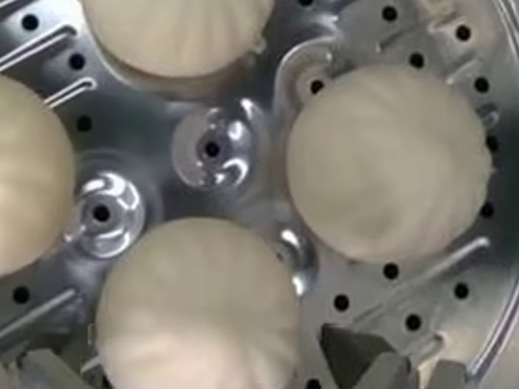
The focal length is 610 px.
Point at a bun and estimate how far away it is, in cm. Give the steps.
Position in the image: (198, 307)
Endpoints: (98, 306), (299, 306)
Apparent span = 299 − 98 = 201 px
Real span ≈ 7.7 cm
Distance from the camera = focal length × real span / apparent span = 610 × 7.7 / 201 = 23.4 cm
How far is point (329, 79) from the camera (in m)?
0.251
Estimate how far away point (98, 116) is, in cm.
24.5
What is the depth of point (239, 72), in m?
0.249
